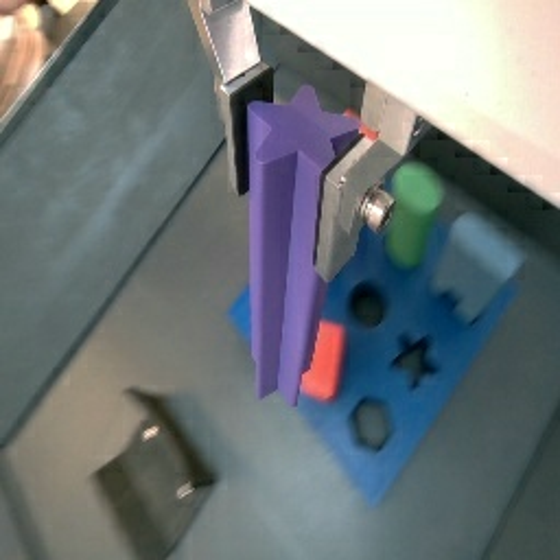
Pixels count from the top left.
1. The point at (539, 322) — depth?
About 385 millimetres from the camera.
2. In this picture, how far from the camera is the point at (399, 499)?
The point at (399, 499) sits about 374 millimetres away.
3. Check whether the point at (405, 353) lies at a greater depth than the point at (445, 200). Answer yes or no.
No.
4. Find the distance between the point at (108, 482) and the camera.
I'd say 428 millimetres.
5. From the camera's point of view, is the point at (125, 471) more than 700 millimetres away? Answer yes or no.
No.
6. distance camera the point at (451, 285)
About 340 millimetres from the camera.
